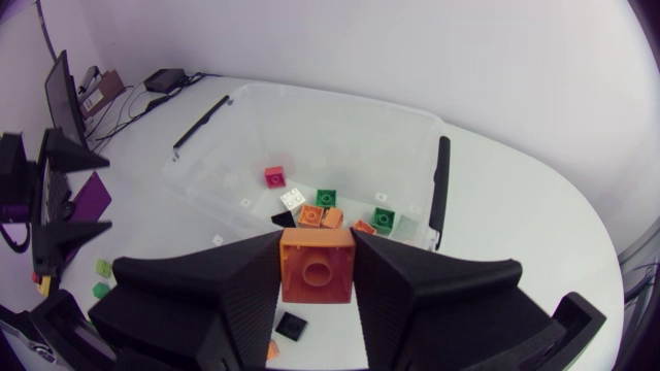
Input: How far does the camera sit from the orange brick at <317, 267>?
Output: roughly 9.4 centimeters
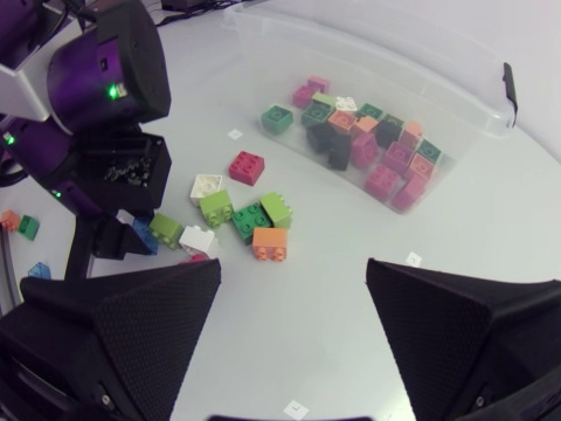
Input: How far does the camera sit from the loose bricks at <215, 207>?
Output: roughly 26.2 centimeters
